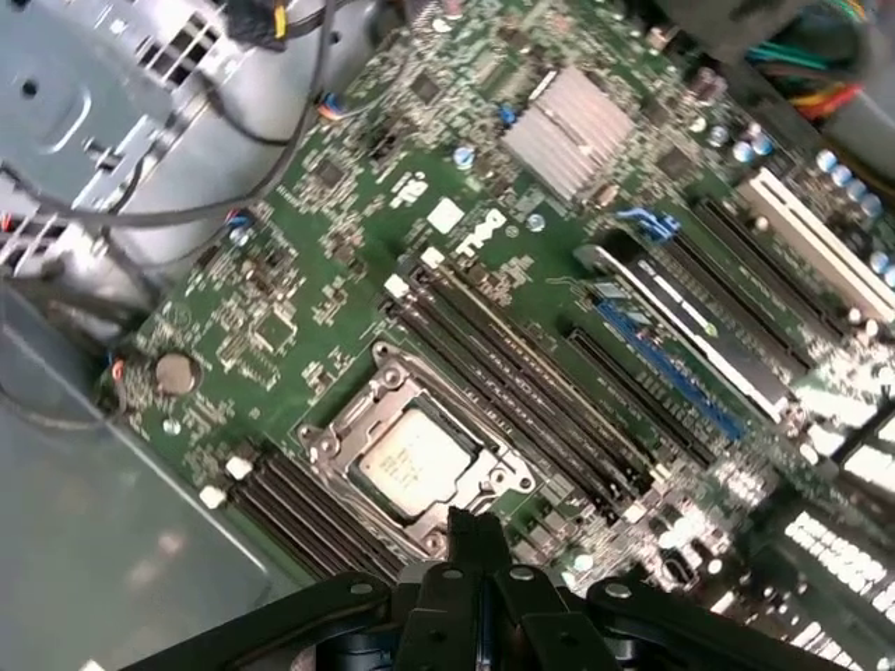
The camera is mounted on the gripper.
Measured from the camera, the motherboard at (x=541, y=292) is 27 cm away.
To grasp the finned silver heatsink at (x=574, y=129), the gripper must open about 5 cm.
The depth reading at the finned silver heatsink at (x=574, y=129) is 25 cm.
